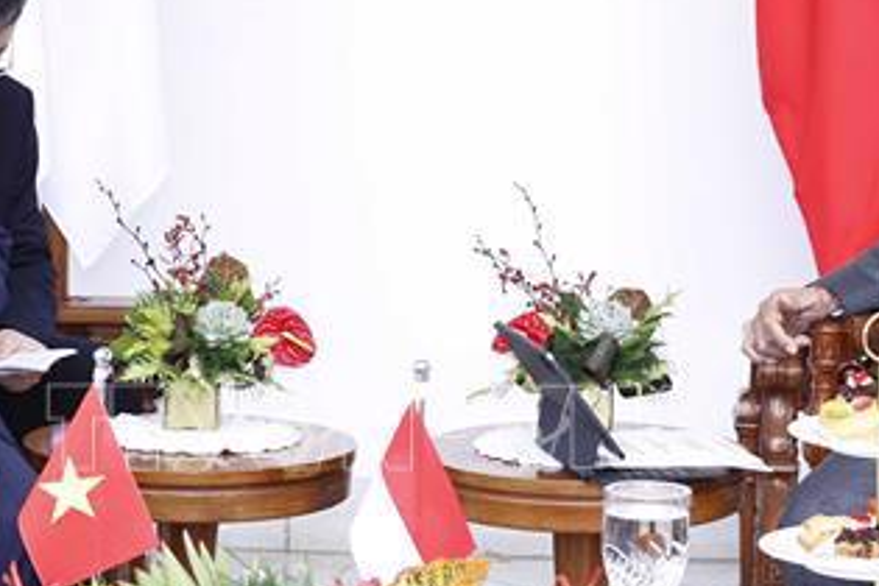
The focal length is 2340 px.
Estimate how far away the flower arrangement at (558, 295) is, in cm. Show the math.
Opposite edges: (476, 238), (671, 386)
True size ≈ 36.6 cm
Apparent size = sqrt((671 - 476)^2 + (386 - 238)^2) = 245 px
Depth = focal length * true size / apparent size = 2340 * 36.6 / 245 = 349.6 cm
